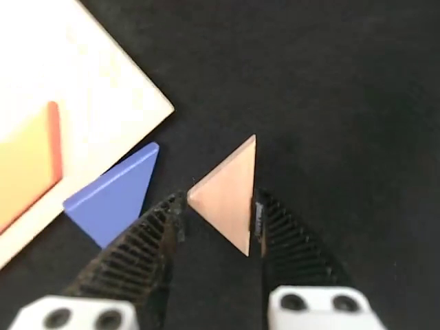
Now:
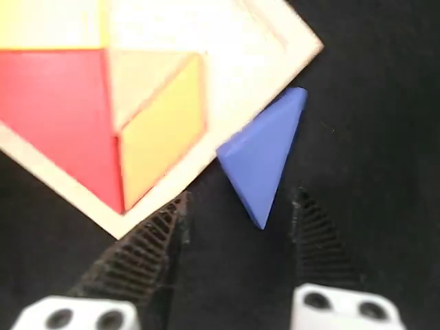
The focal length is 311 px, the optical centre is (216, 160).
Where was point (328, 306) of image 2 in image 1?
on the gripper
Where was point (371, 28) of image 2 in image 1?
[231, 91]
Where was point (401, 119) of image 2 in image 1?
[259, 175]
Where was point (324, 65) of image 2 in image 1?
[185, 122]
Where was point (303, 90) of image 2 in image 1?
[156, 145]
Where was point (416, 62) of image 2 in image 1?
[274, 124]
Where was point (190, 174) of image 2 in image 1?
[44, 217]
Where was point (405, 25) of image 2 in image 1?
[264, 90]
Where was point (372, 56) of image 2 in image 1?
[231, 116]
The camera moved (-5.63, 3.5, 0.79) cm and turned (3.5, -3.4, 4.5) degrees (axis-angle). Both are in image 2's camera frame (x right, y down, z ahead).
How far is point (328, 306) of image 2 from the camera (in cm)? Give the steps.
Same point in image 1: it moves with the camera, so can't triangulate
Depth ~ 7.6 cm
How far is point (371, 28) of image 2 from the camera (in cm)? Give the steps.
Same point in image 1: (231, 91)
Lens distortion: small
Without the rotation = (231, 91) rotated by (-3.5, 3.4, -4.5) degrees = (245, 109)
Shift in x = 245 - 371 = -126 px
Pixels from centre = 245 - 216 = 29 px
Depth = (focal length * move right - pixels from centre * move ahead) / shift = (311 * (-5.63) - 29 * 0.79) / (-126) = (-1750.93 - 22.91) / (-126) = -1773.84 / (-126) = 14.1 cm
